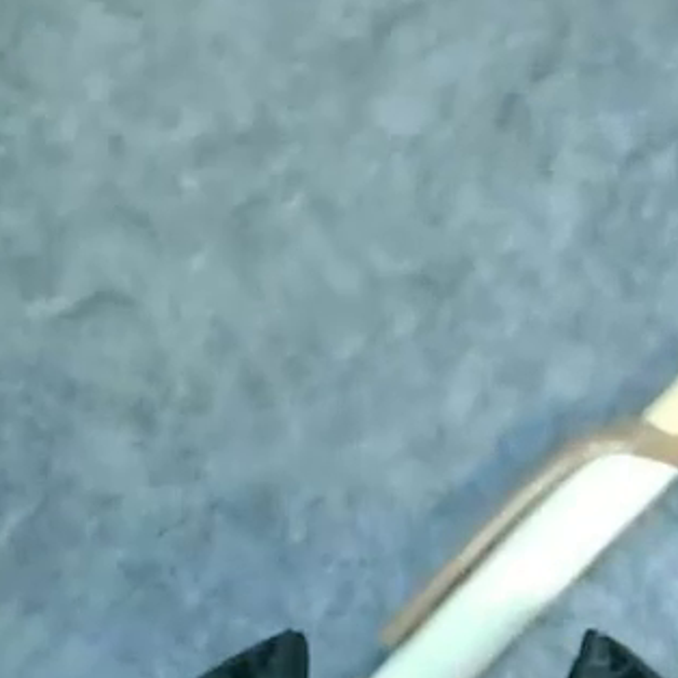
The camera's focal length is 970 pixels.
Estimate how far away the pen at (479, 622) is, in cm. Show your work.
Actual size ≈ 1.4 cm
Edges: (434, 577), (506, 649)
Size in pixels = sqrt((506 - 434)^2 + (649 - 577)^2) = 102 px
Distance = focal length * actual size / size in pixels = 970 * 1.4 / 102 = 13.3 cm
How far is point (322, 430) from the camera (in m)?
0.142
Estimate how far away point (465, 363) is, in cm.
13.5
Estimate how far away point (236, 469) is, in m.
0.147
